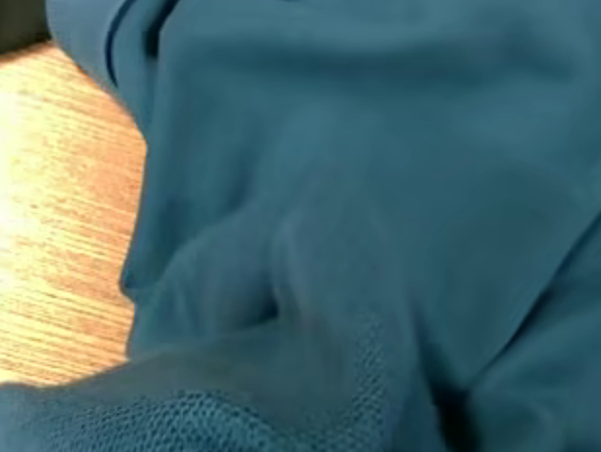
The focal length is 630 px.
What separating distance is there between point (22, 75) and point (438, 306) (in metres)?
0.177

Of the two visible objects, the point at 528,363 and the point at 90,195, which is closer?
the point at 528,363

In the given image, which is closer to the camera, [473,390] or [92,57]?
[473,390]

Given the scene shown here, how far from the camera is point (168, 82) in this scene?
226 millimetres

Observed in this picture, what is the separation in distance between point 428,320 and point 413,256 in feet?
0.072

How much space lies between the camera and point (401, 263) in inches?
8.16

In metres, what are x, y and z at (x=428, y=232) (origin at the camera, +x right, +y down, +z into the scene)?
(0.044, 0.002, 0.213)

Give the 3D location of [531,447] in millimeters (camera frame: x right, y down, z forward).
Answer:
(78, 74, 205)

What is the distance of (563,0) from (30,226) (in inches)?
8.37

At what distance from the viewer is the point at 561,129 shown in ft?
0.742

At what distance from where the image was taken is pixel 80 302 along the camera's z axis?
230 mm

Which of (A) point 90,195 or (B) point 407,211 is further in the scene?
(A) point 90,195

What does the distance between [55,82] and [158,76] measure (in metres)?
0.046

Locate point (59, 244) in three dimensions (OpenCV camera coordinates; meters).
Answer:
(-0.088, 0.007, 0.233)

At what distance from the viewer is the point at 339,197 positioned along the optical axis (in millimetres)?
211

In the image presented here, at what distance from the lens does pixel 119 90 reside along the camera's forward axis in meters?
0.235

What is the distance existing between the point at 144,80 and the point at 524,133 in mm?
138

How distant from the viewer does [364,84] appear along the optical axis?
22.7 cm

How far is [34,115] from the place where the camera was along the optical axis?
0.796 ft

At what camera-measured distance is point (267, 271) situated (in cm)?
19.5

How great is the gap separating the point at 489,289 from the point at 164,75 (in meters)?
0.135
